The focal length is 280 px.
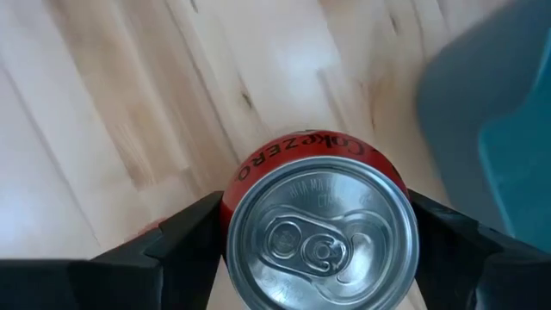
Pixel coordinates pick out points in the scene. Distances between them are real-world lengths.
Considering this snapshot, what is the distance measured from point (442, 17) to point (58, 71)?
0.905 ft

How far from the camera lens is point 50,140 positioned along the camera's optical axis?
0.20 metres

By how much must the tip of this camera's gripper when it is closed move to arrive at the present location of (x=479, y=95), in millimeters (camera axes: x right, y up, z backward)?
(77, 46, -13)

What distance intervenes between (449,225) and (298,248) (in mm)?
42

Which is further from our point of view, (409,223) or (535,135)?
(535,135)

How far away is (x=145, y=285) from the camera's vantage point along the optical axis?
5.4 cm

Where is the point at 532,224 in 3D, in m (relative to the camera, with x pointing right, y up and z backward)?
(0.196, -0.052, -0.216)

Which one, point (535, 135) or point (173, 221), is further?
point (535, 135)

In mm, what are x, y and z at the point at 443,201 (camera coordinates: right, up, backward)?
(126, -34, -215)

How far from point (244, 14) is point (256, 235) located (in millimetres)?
168

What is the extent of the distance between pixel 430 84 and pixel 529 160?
0.10 meters

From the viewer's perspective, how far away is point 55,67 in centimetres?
19.5

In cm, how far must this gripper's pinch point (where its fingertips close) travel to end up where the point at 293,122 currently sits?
10.6

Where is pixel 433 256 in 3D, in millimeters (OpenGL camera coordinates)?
(43, -28, -78)

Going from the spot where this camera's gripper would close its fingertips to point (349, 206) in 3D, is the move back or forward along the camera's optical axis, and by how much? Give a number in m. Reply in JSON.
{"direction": "back", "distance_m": 0.028}

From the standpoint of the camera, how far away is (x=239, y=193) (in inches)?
3.30

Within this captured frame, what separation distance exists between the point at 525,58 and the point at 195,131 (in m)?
0.18

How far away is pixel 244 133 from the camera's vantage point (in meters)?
0.20

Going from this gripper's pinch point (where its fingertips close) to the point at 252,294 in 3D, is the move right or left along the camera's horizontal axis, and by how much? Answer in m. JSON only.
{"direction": "left", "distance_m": 0.019}

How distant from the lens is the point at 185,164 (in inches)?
8.11

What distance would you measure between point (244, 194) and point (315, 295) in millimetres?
37

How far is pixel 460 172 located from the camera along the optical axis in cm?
16.8

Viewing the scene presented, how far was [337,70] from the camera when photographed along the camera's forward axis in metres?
0.20

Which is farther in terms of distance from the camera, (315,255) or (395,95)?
(395,95)

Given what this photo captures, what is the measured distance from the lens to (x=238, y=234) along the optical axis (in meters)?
0.08
